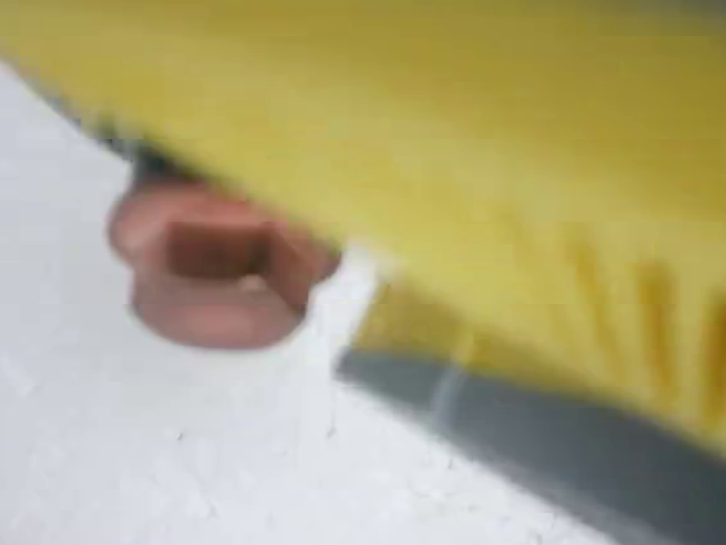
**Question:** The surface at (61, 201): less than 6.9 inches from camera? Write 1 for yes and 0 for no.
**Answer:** 0

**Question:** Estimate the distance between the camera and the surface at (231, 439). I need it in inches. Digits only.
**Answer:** 8.6

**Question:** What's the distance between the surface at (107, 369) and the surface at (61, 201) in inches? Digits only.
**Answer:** 3.3

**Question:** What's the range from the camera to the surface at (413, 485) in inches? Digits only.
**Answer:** 8.5

